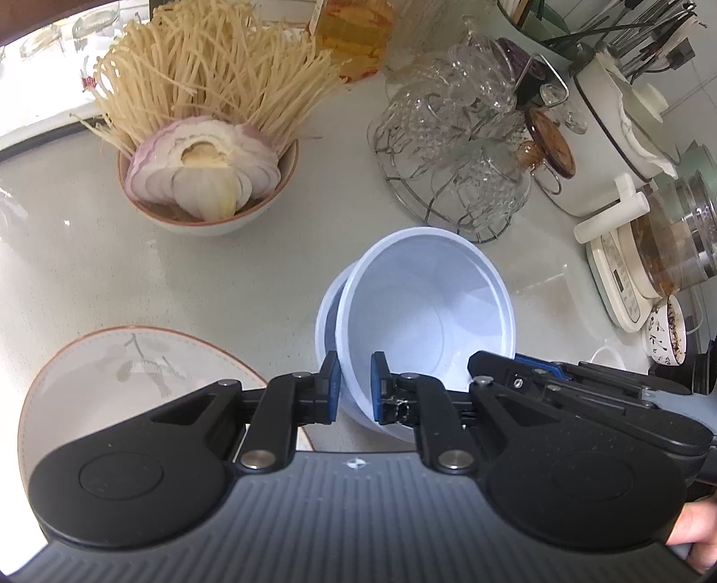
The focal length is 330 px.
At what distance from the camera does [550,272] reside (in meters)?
0.35

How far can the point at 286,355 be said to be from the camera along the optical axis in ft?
0.74

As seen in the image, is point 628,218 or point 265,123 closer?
point 265,123

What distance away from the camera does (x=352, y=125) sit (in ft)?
1.01

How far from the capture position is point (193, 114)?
0.527 ft

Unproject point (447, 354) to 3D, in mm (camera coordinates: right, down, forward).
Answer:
(58, 46, 208)

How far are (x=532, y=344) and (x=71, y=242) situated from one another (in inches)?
16.75

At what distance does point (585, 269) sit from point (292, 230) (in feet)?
1.25

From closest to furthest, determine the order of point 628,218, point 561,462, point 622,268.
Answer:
point 561,462 → point 628,218 → point 622,268

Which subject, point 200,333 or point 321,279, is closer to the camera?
point 200,333

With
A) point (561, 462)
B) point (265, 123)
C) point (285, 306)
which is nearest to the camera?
point (561, 462)

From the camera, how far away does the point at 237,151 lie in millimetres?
146

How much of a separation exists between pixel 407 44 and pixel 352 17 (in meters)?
0.09

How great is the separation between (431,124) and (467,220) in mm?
119

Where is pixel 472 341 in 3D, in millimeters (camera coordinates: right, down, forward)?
(73, 38, 204)

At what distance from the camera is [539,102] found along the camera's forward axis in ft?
0.81

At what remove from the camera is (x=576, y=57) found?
31.1 centimetres

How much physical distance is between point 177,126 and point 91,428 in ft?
0.62

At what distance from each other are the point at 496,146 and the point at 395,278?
12.3 cm

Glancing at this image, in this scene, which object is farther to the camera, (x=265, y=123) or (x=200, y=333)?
(x=200, y=333)

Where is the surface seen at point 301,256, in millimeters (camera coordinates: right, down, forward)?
(-42, -19, 251)

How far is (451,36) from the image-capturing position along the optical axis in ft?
0.96

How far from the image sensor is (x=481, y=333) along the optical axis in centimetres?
20.2
